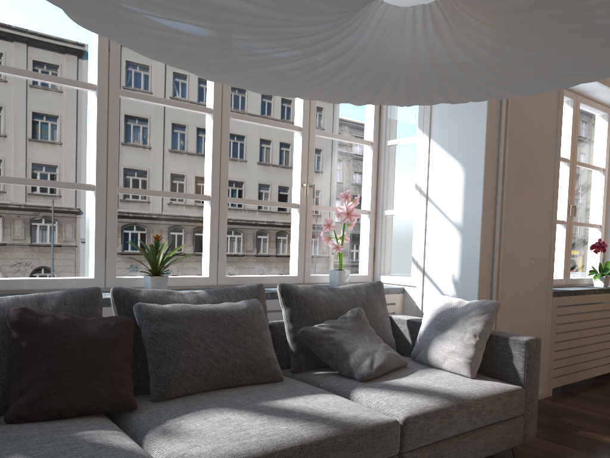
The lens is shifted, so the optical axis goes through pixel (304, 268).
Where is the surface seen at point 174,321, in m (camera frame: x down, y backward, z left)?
(0.23, -2.32, 0.58)

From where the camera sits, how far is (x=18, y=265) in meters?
50.6

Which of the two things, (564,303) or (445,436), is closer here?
(445,436)

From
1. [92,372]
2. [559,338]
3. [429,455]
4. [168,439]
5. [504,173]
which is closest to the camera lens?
[168,439]

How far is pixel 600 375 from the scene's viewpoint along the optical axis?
190 inches

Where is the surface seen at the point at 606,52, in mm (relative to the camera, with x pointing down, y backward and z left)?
(-368, -896, -513)

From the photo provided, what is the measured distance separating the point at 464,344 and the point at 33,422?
2.07 m

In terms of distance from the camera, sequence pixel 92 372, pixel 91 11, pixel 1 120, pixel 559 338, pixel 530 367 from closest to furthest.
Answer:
pixel 91 11 < pixel 92 372 < pixel 530 367 < pixel 559 338 < pixel 1 120

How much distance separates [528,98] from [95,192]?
2.90 metres

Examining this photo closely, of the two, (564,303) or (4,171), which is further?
(4,171)

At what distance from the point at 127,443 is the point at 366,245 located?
623 inches

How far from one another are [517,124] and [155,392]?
9.56 feet

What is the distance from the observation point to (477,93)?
115cm

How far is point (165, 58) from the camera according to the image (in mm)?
1071

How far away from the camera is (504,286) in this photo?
11.8 ft

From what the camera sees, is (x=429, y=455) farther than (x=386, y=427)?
Yes

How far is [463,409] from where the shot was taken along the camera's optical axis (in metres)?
2.42

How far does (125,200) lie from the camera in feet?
167

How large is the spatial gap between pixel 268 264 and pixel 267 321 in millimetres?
49535

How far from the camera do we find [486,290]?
3477mm

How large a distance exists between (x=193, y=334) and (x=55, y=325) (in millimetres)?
560

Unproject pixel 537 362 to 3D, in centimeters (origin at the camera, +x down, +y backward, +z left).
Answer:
(50, -281, -124)

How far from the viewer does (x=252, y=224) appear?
171ft
